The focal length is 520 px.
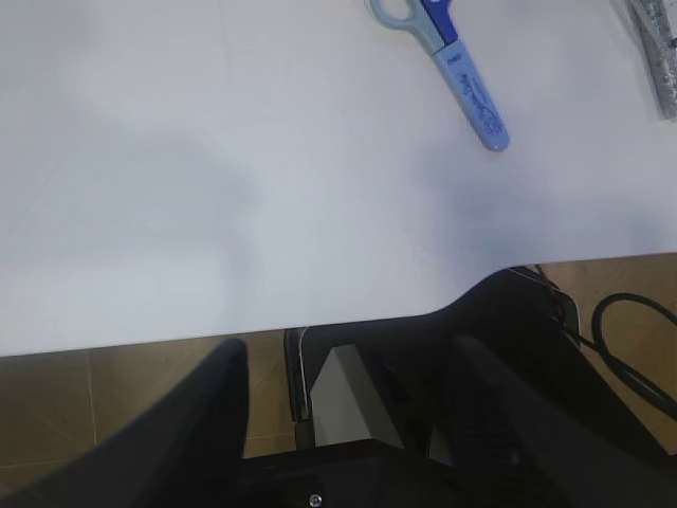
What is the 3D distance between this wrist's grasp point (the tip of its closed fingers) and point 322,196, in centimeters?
19.1

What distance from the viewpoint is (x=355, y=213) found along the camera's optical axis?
1.005 feet

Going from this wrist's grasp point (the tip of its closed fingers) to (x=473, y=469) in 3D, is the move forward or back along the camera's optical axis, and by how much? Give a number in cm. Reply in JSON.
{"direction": "back", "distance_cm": 1.9}

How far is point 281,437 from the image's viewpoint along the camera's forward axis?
110.0 centimetres

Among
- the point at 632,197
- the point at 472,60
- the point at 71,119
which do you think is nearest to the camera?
the point at 71,119

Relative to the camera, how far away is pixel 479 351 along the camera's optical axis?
0.358 feet

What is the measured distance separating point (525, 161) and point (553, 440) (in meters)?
0.265

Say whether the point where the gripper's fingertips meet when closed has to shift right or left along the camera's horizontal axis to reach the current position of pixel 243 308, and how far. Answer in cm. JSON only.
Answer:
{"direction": "left", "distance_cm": 5.7}

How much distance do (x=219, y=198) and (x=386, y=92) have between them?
11.4cm

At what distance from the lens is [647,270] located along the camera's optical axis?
121.2cm

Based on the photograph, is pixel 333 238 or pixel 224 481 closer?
pixel 224 481

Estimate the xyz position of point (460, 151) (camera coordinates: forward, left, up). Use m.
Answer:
(0.313, -0.073, 0.051)

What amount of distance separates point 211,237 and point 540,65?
0.724 ft

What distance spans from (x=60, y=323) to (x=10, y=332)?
0.026m

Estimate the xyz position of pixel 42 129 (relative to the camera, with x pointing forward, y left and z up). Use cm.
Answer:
(28.1, 15.8, 5.7)

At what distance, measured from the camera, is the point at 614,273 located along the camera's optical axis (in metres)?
1.199

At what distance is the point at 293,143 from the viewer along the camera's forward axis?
0.299 meters

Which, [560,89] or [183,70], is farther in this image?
[560,89]

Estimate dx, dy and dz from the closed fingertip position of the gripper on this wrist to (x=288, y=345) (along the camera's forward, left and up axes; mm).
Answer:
(909, 103, -183)

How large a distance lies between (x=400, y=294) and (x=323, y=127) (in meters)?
0.109

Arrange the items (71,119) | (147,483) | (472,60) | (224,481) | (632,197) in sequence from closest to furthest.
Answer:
(147,483), (224,481), (71,119), (472,60), (632,197)

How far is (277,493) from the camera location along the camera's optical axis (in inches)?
10.97

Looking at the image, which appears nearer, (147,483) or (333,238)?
(147,483)

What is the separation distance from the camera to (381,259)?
1.017ft

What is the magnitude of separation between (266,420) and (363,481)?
818 mm

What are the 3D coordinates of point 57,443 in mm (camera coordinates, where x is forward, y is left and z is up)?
(970, 520, -383)

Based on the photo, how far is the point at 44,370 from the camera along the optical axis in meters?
0.953
